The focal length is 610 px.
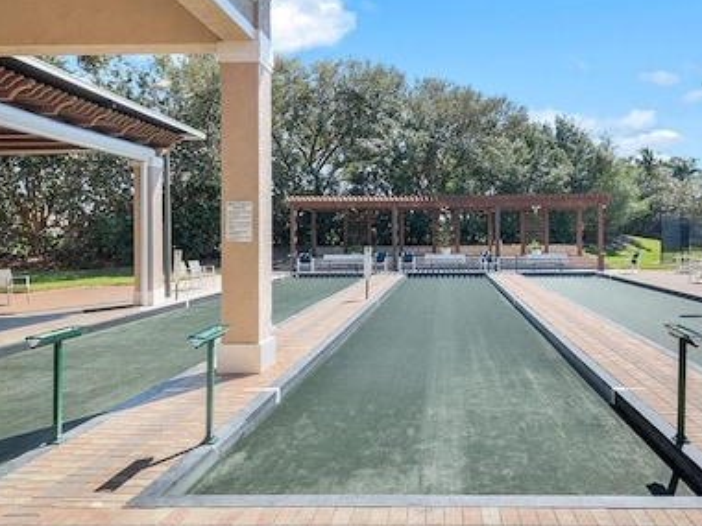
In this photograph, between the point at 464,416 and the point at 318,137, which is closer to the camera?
the point at 464,416

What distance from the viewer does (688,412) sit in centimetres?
501

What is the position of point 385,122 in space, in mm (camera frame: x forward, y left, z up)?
(33666, -1999, 7850)

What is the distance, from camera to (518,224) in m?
31.5

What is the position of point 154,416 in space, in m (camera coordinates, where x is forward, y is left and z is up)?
(5.70, 1.69, -1.34)

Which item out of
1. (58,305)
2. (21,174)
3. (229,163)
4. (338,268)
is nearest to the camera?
(229,163)

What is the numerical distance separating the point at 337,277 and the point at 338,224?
347 inches

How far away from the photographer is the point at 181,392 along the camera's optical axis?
6.48 m

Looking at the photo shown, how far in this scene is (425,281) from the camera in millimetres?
20641

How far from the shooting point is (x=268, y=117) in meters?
7.62

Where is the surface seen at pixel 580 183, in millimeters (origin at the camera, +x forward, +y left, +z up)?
(35866, -14261, 4921)

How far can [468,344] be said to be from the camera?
9.02m

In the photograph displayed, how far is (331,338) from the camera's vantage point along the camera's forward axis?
9.02m

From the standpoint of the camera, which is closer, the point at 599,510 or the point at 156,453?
the point at 599,510

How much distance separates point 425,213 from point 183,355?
23.0 meters

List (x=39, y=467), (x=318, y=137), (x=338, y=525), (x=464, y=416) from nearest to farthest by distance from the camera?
(x=338, y=525), (x=39, y=467), (x=464, y=416), (x=318, y=137)

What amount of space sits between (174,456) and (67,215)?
28.6 m

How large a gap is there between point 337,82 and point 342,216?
8486 mm

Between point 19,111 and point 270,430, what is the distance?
8.33 meters

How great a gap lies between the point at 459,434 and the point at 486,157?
29924mm

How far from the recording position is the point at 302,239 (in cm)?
3272

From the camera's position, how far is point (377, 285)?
18.1 m

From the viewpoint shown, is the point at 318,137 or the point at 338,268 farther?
the point at 318,137
